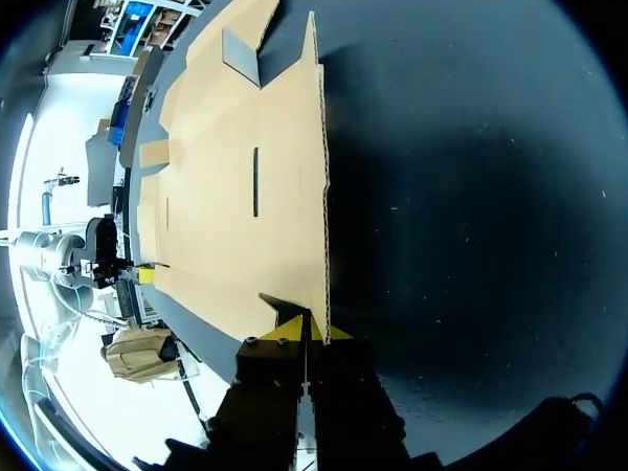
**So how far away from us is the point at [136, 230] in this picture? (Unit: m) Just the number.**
0.425

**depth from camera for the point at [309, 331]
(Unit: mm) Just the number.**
92

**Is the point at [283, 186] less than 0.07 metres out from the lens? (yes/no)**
no

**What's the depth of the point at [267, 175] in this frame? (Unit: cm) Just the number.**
12.5

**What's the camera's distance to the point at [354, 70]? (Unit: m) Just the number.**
0.086

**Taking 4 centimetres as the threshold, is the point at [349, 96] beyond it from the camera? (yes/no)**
yes

